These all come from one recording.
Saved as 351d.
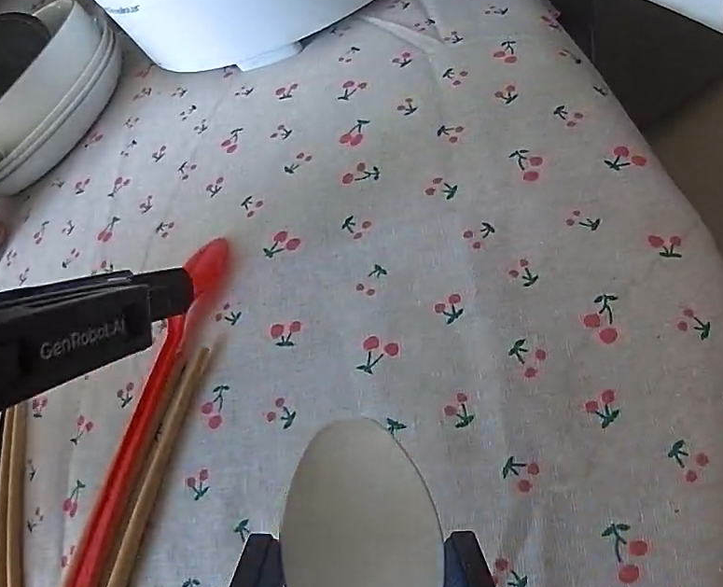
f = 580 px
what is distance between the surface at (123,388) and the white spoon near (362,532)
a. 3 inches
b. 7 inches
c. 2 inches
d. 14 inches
b
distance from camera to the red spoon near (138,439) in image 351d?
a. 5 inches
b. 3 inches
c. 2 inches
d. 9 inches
d
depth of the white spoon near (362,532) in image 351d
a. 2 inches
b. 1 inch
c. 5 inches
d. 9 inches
c
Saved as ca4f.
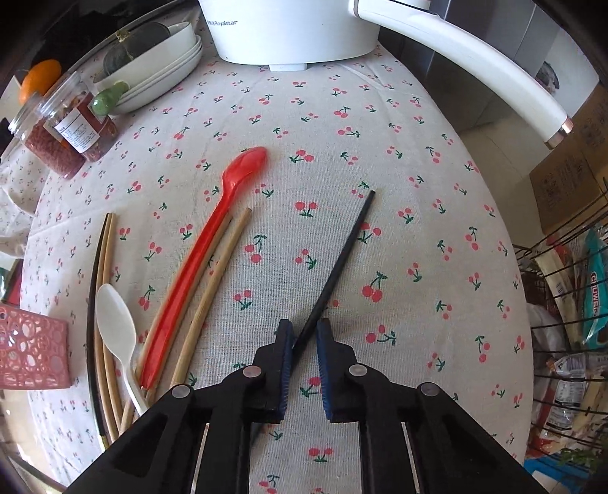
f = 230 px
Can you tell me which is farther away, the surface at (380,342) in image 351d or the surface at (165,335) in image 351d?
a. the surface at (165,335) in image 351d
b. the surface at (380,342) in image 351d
a
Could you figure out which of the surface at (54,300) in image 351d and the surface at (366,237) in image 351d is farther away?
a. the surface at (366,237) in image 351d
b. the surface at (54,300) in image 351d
a
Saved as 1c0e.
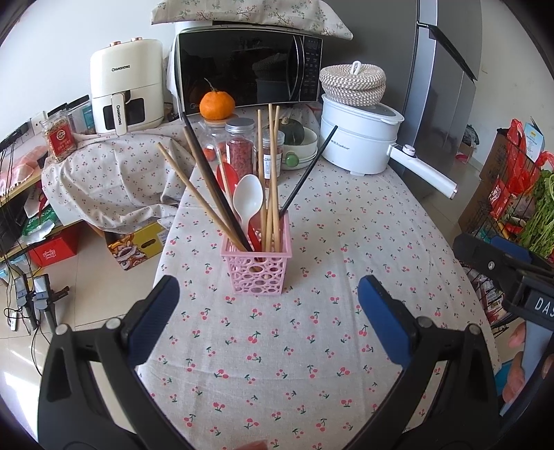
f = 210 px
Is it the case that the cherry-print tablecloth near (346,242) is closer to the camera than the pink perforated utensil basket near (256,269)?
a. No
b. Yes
a
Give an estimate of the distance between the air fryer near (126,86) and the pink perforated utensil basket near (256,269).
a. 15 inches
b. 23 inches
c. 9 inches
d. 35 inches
b
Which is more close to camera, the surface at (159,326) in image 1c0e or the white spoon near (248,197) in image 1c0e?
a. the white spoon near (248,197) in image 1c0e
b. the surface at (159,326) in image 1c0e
b
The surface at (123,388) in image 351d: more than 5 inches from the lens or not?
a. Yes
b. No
a
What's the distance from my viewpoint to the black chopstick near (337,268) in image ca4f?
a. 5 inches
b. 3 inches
a
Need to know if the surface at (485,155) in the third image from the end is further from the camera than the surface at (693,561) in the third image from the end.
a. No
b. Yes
b
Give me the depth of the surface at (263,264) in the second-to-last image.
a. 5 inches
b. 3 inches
a
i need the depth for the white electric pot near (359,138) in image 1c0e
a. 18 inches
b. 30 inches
a
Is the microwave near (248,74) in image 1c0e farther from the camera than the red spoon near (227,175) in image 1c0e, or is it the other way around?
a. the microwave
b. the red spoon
a
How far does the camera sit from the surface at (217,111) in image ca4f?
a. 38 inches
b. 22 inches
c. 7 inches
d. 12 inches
c
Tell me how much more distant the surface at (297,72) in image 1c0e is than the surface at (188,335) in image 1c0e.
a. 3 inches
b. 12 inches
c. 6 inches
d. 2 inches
b
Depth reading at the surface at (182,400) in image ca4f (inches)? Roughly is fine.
2 inches
